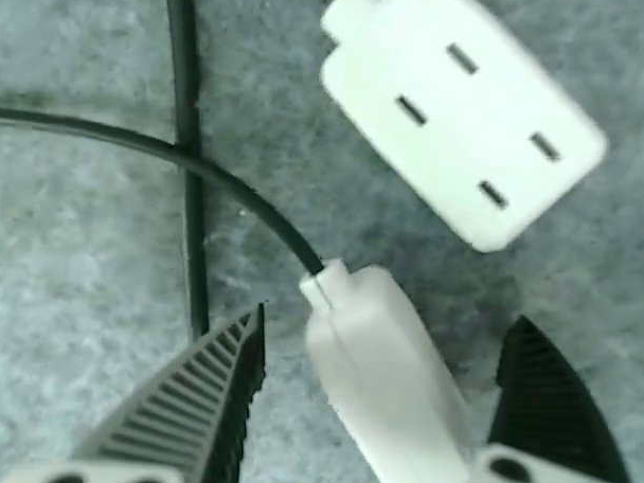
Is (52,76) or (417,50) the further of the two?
(52,76)

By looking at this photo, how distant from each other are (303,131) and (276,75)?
13mm

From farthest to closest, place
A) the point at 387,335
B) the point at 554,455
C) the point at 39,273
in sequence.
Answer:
1. the point at 39,273
2. the point at 387,335
3. the point at 554,455

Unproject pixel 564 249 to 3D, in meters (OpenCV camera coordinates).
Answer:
(0.058, 0.002, 0.115)

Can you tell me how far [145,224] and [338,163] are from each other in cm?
4.9

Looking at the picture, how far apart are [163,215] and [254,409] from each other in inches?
2.27

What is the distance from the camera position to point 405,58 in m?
0.086

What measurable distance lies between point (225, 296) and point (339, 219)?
0.115 feet

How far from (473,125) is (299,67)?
41 mm

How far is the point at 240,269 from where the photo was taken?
11.9cm

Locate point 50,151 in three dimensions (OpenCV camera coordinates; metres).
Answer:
(-0.064, -0.021, 0.112)

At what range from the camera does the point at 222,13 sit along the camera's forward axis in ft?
0.336

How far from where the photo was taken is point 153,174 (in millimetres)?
113

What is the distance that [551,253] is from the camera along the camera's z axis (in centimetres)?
11.6

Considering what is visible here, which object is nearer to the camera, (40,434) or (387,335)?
(387,335)

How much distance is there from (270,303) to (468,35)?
74 millimetres

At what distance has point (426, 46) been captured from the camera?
85mm

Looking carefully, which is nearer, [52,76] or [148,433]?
[148,433]

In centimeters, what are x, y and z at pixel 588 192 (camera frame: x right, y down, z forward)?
(6.1, -1.1, 11.1)

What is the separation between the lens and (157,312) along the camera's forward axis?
12.3 centimetres

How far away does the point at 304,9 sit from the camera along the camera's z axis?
102 mm

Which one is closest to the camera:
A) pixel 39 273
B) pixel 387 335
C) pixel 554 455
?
pixel 554 455

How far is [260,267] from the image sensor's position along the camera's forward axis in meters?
0.119
